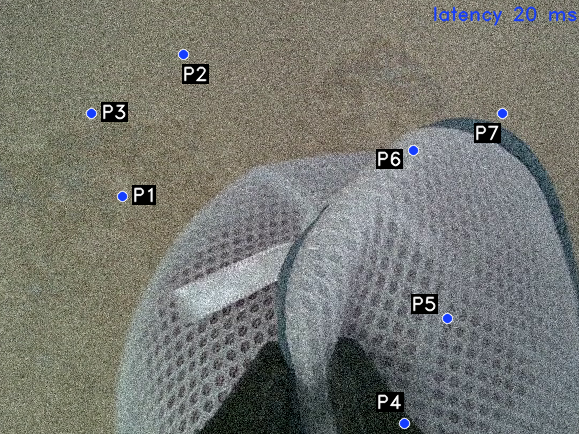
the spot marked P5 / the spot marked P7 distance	18.1 centimeters.
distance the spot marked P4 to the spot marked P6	7.8 centimeters.
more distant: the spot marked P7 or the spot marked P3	The spot marked P7.
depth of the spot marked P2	19.9 centimeters.
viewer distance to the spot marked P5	10.1 centimeters.
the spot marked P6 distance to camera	11.6 centimeters.
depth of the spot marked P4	5.7 centimeters.
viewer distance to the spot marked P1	17.6 centimeters.
